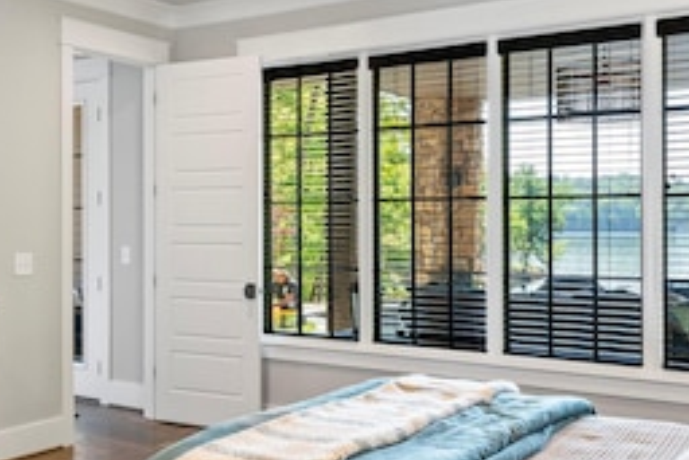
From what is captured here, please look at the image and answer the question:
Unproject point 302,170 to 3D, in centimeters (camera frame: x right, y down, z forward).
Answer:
(-26, -35, 540)

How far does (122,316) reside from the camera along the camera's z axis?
612 centimetres

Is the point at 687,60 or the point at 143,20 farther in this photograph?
the point at 143,20

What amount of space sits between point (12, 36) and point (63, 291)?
1447mm

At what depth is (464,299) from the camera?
490 cm

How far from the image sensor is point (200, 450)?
7.43 feet

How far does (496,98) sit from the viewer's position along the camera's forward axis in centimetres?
480

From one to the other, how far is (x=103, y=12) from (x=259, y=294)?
1917mm

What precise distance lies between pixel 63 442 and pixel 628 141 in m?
3.37

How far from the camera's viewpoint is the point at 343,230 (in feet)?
17.3

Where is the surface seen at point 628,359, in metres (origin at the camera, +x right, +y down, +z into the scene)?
(1.30, 0.60, 4.49)

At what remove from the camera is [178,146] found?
18.1ft

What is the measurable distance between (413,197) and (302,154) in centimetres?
76

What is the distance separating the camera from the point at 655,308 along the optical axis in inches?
173

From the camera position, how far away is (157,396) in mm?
5677

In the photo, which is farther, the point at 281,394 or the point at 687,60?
the point at 281,394

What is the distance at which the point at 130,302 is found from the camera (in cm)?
605

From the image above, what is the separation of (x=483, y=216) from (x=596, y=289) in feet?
2.14

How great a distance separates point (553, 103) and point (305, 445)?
2.89 meters

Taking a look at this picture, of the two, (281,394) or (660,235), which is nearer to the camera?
(660,235)

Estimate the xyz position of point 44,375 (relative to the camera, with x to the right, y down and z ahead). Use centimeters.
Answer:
(-167, 81, 490)
